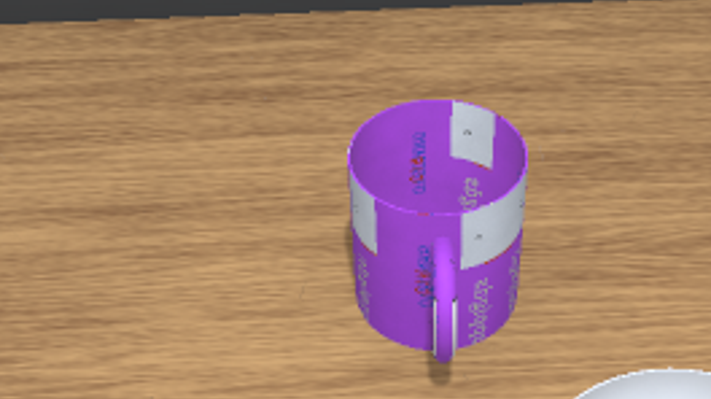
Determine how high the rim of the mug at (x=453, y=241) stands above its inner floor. 8.4cm
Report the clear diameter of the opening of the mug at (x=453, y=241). 7.8cm
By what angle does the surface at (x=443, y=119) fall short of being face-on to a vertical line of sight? 90°
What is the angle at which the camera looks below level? 42°
